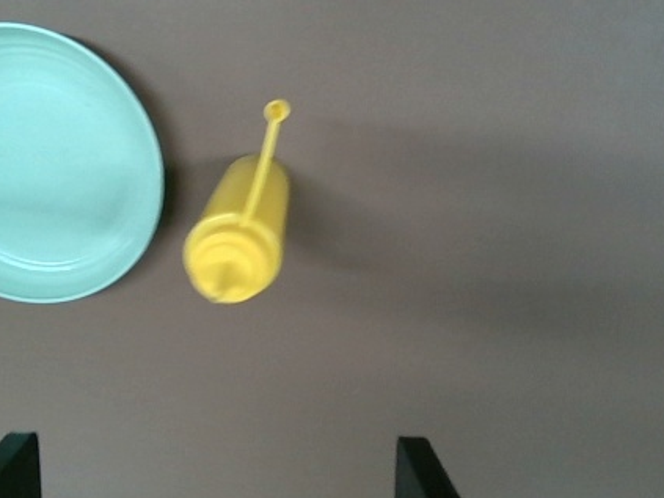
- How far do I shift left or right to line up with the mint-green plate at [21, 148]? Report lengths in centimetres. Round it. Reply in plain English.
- 16cm to the left to line up with the mint-green plate at [21, 148].
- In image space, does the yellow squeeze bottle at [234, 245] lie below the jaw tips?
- No.
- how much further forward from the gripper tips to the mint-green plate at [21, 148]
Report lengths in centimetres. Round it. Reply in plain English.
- Estimated 29cm.
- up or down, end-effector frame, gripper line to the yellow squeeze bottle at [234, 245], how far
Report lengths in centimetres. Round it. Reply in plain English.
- 4cm up.
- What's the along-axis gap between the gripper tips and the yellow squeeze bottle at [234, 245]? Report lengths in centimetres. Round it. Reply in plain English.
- 13cm ahead.
